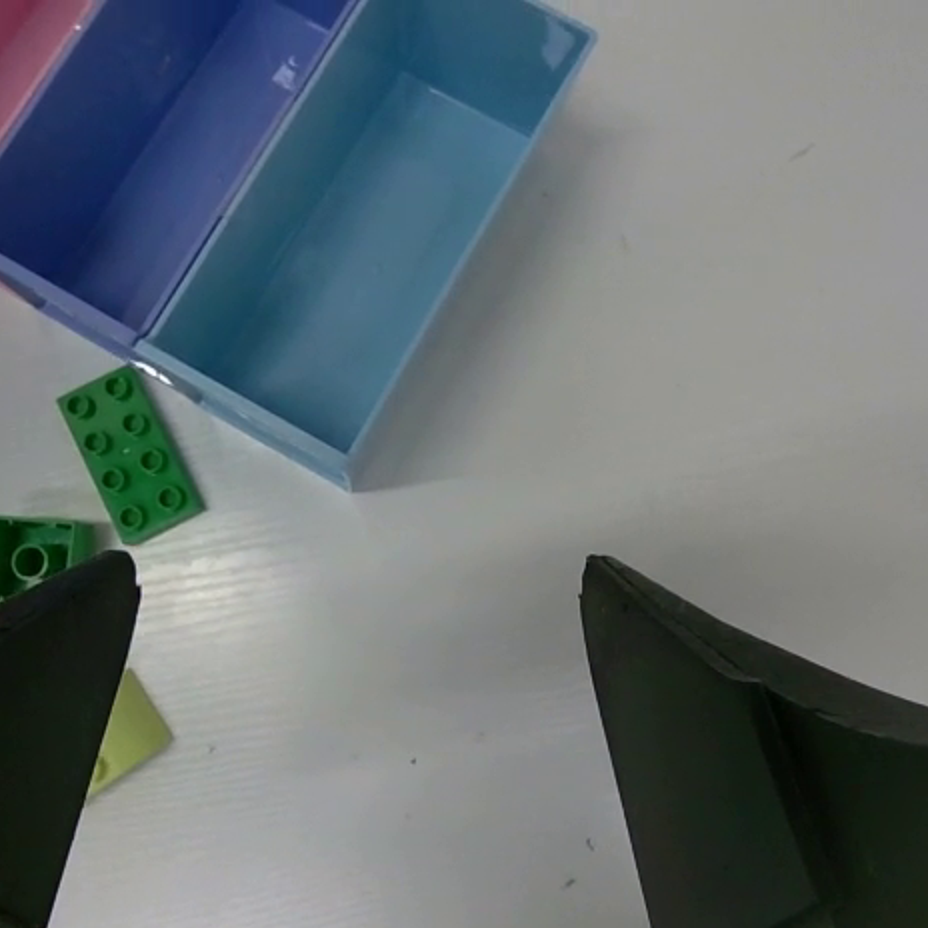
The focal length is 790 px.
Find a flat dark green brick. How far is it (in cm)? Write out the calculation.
Location: (131, 455)
Edge pixels: (96, 380), (166, 531)
Size in the image = sqrt((166 - 96)^2 + (531 - 380)^2) = 166 px
Real size: about 6.5 cm
Distance from the camera = focal length * real size / size in the image = 790 * 6.5 / 166 = 30.9 cm
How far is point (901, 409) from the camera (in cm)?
31.3
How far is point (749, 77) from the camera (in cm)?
33.1
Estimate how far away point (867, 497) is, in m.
0.308
